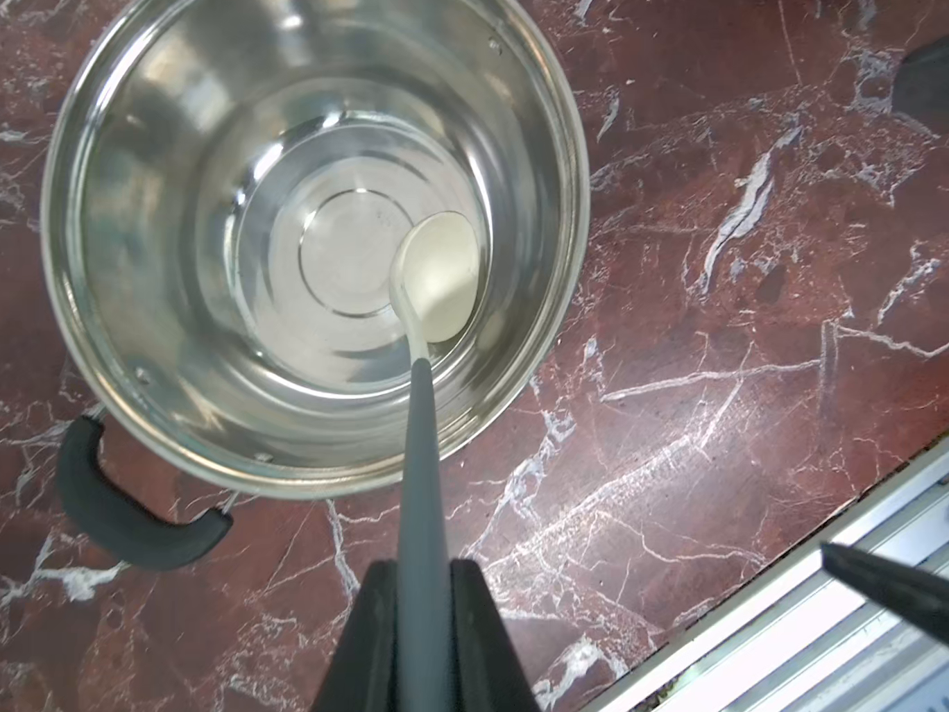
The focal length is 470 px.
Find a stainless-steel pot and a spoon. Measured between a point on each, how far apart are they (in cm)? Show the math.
Stainless-steel pot: at (322, 88), depth ≈ 30.1 cm
Spoon: at (433, 273), depth ≈ 29.4 cm
Offset in the image plane ≈ 13.3 cm
Depth offset = 30.1 − 29.4 = 0.7 cm
Straight-line distance = √(offset in the image plane² + depth offset²) = √(13.3² + 0.7²) = 13.3 cm
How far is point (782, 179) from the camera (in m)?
0.322
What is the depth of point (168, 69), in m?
0.252
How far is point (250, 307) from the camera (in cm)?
32.9
